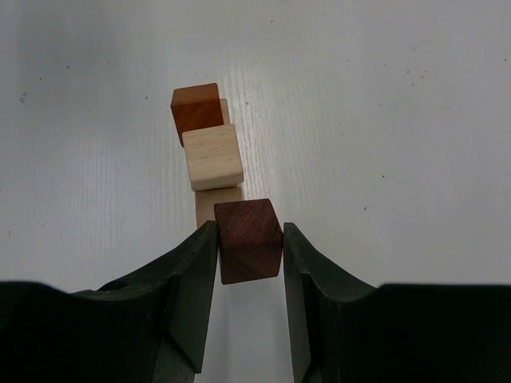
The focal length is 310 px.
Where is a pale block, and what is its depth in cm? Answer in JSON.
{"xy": [212, 156], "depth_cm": 17.3}
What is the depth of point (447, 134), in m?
0.260
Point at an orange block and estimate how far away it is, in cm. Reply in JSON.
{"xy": [196, 112], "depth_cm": 19.1}
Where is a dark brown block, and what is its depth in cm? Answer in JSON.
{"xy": [249, 251], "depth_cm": 14.4}
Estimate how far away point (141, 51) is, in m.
0.259
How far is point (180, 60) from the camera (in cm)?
25.9
